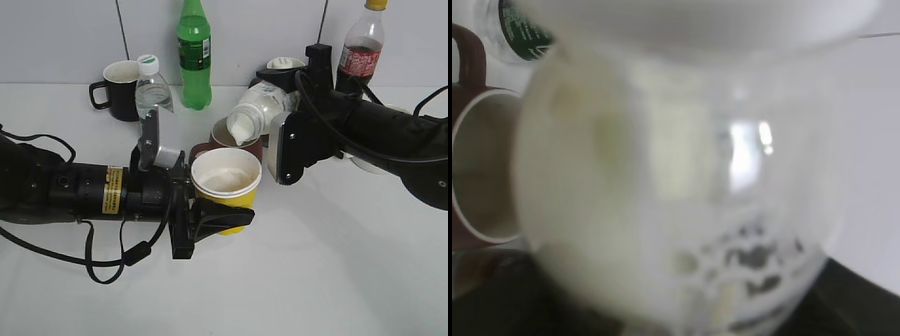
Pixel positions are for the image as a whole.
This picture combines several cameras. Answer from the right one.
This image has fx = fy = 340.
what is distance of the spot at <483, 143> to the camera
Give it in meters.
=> 0.191 m
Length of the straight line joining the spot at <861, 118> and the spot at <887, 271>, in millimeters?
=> 164 mm
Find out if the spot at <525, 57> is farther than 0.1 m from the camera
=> yes
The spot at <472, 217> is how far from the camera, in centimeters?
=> 15.9 cm
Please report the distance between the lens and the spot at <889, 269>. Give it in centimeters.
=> 36.5 cm
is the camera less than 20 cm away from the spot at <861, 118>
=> no
